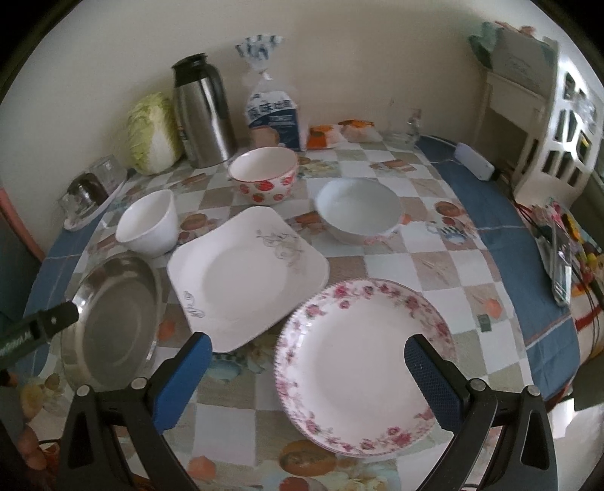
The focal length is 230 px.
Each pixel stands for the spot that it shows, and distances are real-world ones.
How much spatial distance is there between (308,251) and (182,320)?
7.11 inches

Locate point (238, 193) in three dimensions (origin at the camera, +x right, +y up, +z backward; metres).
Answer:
(-0.123, 0.131, -0.396)

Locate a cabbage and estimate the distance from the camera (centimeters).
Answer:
(152, 132), 37.8 centimeters

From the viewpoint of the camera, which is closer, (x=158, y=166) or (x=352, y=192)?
(x=352, y=192)

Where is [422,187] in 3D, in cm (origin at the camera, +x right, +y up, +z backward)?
(22.5, 15.2, -38.9)

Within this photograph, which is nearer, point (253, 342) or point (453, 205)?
point (253, 342)

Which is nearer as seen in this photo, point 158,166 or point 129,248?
point 129,248

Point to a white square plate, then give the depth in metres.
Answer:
[247,276], 0.285 metres

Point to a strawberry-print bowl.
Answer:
[264,173]

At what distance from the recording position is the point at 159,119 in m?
0.372

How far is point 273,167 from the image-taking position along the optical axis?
385mm

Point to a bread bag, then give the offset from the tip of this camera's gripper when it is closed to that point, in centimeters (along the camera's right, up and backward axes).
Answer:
(274, 116), offset (-6.8, 34.7, -27.8)

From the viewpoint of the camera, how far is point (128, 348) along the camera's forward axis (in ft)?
0.752

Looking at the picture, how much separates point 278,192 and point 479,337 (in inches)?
13.77

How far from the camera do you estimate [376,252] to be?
303 mm

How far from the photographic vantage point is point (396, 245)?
31.0 cm

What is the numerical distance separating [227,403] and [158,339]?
12.4 cm

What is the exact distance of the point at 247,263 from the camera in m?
0.296

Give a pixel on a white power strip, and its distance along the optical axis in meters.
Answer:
(474, 160), 0.418 meters

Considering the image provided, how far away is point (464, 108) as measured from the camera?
44.7cm

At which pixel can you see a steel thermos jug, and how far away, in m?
(202, 113), 0.384 m

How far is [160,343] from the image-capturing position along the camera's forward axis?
0.237 m

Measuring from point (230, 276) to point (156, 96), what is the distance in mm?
486
